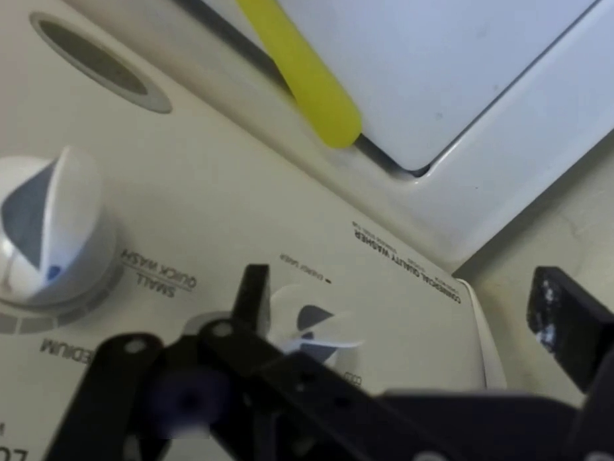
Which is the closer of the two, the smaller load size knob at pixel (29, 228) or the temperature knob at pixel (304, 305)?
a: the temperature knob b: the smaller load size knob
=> b
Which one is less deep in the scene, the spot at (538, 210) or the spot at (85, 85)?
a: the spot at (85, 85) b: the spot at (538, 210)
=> a
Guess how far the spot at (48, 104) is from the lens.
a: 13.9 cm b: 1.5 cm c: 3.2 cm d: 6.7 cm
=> a
